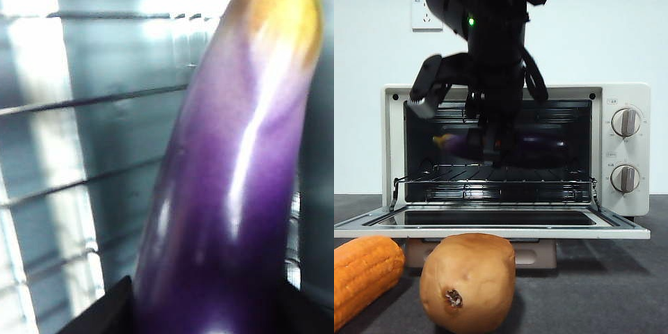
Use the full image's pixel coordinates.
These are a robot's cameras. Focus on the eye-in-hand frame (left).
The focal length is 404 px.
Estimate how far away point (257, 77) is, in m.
0.09
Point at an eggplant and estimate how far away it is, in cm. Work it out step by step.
Location: (226, 246)
Edges: (158, 181), (291, 199)
Apparent size = √((291 − 158)² + (199 − 181)²) = 134 px
Actual size ≈ 3.2 cm
Depth = focal length × actual size / apparent size = 404 × 3.2 / 134 = 9.6 cm
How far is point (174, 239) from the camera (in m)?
0.09
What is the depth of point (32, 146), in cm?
18.0
